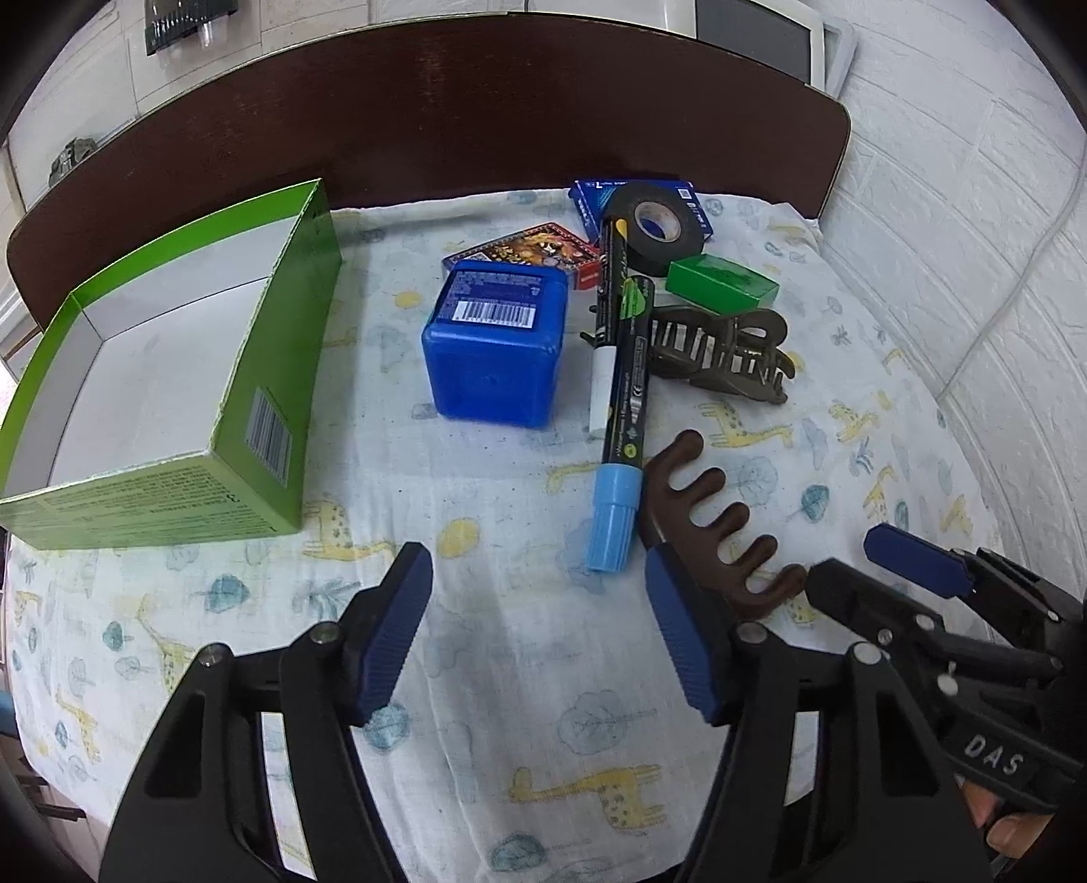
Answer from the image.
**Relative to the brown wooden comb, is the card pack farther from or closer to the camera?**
farther

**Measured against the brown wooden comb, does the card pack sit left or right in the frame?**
left

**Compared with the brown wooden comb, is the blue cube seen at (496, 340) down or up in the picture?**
up

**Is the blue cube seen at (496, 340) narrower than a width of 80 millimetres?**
yes

